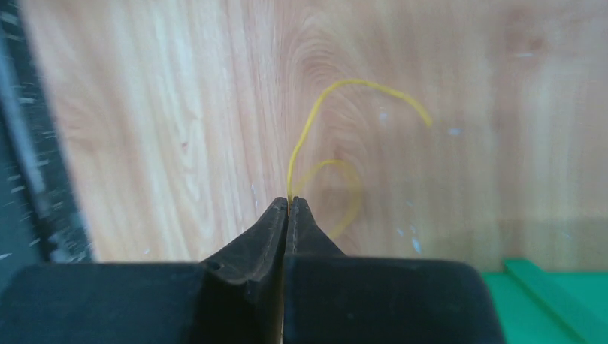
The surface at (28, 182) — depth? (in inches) 8.2 in
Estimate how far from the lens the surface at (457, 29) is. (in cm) 16.7 cm
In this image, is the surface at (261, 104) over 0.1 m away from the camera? yes
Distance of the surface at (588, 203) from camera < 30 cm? yes
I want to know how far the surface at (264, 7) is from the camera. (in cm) 17.2 cm
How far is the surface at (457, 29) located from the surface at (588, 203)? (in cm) 12.2 cm
